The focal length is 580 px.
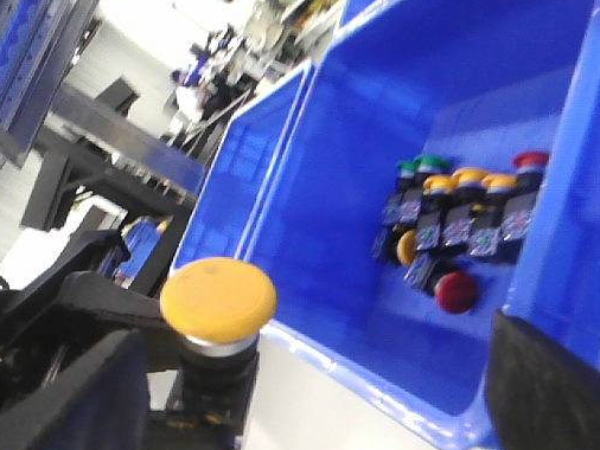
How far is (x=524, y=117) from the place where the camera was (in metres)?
0.56

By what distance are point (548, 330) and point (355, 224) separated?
1.405ft

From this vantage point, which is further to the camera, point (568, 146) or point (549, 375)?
point (568, 146)

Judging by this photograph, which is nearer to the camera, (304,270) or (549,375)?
(549,375)

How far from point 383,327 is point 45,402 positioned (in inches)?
22.36

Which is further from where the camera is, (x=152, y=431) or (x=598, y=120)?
(x=598, y=120)

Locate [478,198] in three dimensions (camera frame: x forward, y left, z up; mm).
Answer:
(545, -167, 25)

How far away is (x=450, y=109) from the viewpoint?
679 mm

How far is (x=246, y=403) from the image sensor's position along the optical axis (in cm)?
21.5

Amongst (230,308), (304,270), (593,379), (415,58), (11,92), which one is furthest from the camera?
(11,92)

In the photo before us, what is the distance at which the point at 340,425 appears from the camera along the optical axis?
61.8cm

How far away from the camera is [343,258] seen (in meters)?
0.66

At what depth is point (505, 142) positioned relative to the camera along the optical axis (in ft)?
1.86

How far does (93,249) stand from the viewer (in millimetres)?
287

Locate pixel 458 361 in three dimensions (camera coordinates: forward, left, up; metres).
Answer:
(0.510, -0.137, -0.118)

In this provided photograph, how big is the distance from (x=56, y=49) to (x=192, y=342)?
954mm

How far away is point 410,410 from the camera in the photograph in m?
0.28

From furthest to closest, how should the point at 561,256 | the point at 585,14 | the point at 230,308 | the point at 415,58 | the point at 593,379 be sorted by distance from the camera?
1. the point at 415,58
2. the point at 585,14
3. the point at 561,256
4. the point at 230,308
5. the point at 593,379

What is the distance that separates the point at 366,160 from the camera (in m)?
0.68

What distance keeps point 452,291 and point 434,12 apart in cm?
24.7

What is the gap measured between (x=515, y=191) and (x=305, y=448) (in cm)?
36.5

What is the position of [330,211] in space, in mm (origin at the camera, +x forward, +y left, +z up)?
(658, -34, 15)

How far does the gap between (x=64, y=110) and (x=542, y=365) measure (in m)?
1.07
